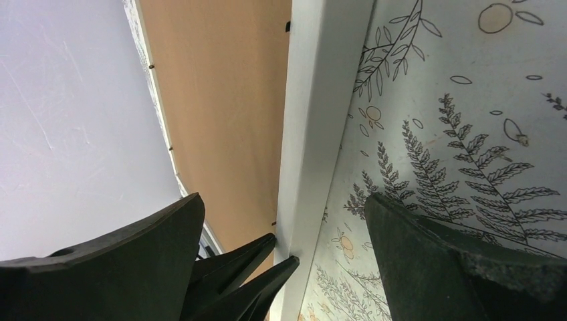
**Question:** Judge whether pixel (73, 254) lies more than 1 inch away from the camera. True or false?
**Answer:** True

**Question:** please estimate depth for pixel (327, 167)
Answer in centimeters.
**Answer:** 16.2 centimeters

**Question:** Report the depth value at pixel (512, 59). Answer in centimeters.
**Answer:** 8.2 centimeters

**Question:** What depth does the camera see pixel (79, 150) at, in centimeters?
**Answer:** 62.6 centimeters

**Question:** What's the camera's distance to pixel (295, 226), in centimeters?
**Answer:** 18.7 centimeters

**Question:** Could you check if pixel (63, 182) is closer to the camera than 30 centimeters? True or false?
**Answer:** False

